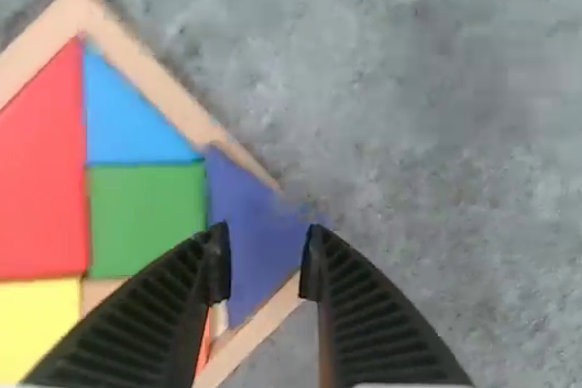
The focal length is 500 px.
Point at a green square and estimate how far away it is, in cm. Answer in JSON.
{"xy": [147, 207], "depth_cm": 15.7}
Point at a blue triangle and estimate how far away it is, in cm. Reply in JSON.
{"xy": [128, 132], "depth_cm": 15.1}
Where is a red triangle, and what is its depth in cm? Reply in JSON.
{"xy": [1, 214], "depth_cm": 14.6}
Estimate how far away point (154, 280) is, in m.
0.104
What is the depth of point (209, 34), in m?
0.159
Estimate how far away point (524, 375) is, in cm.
22.2
